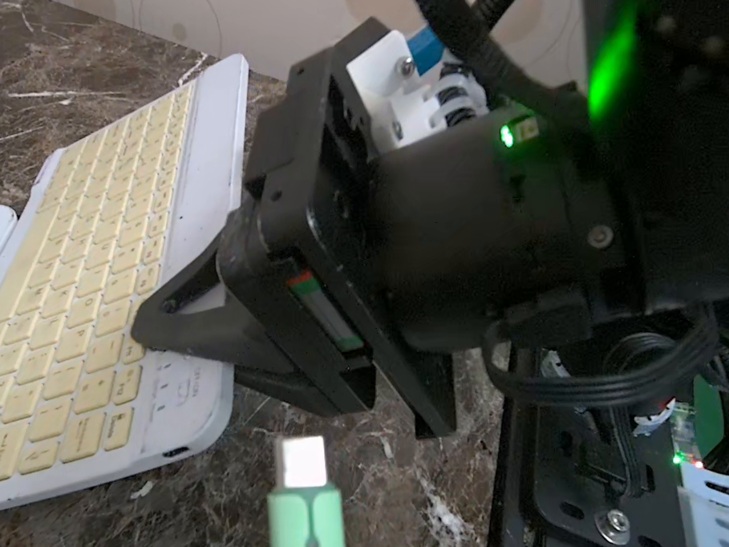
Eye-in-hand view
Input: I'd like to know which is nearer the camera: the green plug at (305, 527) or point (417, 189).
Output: the green plug at (305, 527)
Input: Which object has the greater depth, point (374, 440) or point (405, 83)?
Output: point (374, 440)
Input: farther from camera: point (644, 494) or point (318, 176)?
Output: point (644, 494)
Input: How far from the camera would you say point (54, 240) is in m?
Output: 0.265 metres
